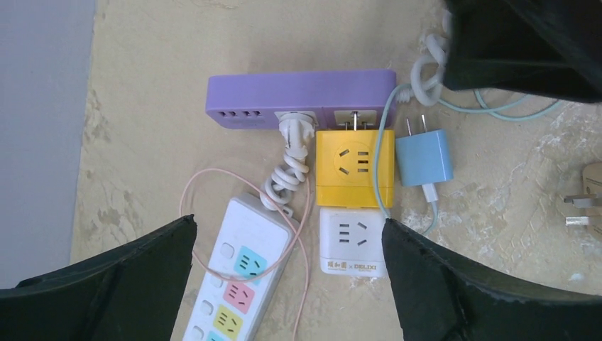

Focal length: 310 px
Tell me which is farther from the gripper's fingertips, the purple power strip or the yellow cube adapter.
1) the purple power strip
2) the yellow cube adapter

1) the purple power strip

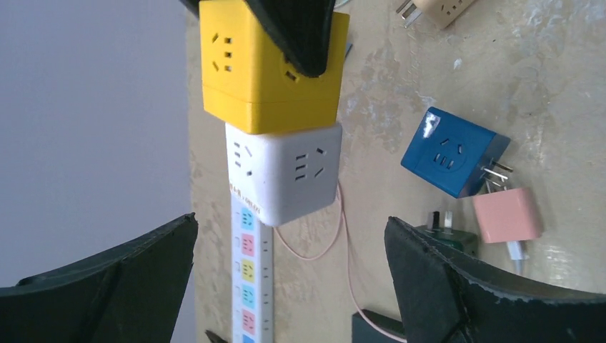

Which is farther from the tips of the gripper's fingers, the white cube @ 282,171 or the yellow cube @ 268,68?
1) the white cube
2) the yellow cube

2) the yellow cube

